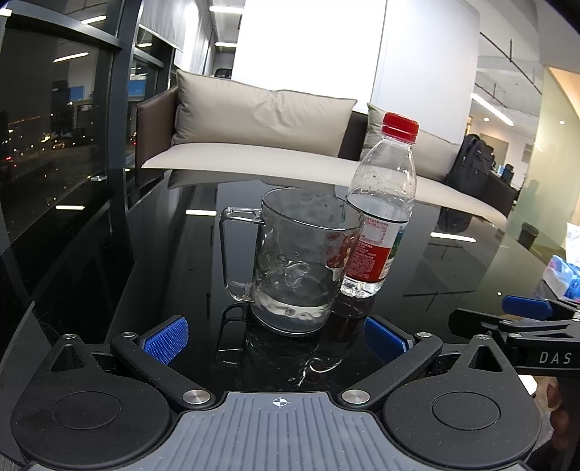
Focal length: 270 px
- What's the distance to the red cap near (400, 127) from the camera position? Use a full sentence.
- The z-distance from the camera to the red cap near (400, 127) is 199 millimeters.
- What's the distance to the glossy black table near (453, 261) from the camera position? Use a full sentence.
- The z-distance from the camera to the glossy black table near (453, 261) is 400 millimeters.
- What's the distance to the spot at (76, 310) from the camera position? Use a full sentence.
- The z-distance from the camera to the spot at (76, 310) is 193 millimeters.
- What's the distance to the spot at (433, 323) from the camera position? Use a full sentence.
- The z-distance from the camera to the spot at (433, 323) is 256 millimeters.
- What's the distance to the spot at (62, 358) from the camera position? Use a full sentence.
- The z-distance from the camera to the spot at (62, 358) is 70 millimeters.
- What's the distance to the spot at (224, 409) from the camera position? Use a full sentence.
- The z-distance from the camera to the spot at (224, 409) is 58 millimeters.
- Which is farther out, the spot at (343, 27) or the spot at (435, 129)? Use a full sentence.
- Checking the spot at (343, 27) against the spot at (435, 129), the farther from the camera turns out to be the spot at (435, 129).
